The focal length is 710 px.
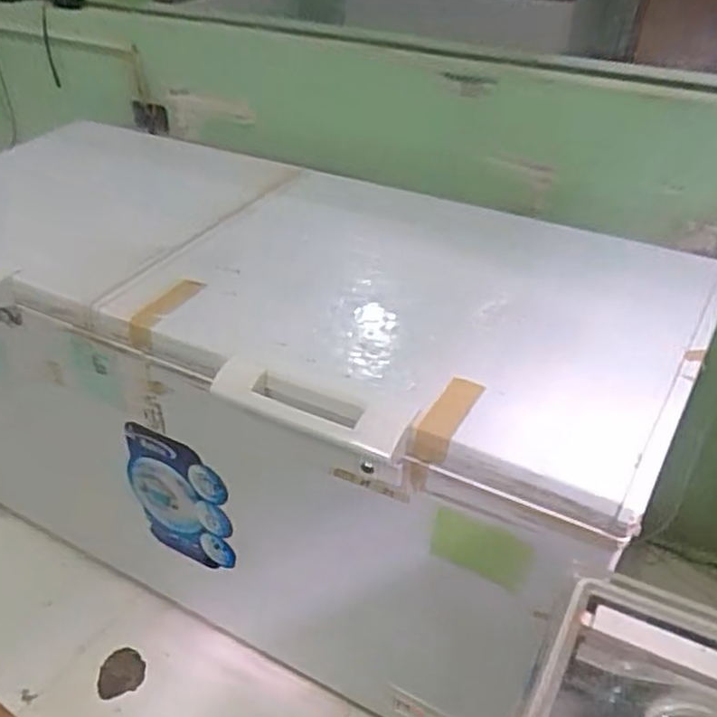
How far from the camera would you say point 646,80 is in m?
1.512

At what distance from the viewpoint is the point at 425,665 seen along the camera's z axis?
1.317 meters

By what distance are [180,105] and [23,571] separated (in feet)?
4.057

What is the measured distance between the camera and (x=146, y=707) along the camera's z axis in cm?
143.8

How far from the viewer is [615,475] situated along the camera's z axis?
1249 millimetres

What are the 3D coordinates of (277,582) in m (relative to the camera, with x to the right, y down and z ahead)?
(-0.177, 0.485, 1.467)

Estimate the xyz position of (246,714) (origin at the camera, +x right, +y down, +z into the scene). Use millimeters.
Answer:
(-243, 773, 1427)

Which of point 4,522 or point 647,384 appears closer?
point 647,384

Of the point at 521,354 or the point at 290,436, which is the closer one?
the point at 290,436

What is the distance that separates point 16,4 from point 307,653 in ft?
5.849

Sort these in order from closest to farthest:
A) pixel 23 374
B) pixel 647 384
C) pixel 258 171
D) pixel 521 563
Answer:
pixel 521 563, pixel 647 384, pixel 23 374, pixel 258 171

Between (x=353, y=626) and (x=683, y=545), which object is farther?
(x=683, y=545)

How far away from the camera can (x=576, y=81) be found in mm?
1527

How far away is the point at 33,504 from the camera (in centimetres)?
174.7

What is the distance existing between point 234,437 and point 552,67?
0.953m

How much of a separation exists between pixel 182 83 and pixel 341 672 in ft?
4.686

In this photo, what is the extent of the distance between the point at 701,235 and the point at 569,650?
1048 millimetres

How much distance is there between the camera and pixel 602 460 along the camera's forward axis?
49.57 inches

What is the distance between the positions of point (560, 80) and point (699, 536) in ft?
3.641

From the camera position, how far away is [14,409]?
1541 mm

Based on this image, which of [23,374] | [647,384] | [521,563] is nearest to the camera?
[521,563]

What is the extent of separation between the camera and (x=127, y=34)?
5.939 ft

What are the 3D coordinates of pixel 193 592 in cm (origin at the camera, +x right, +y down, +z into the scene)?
(-39.3, 55.4, 158.9)
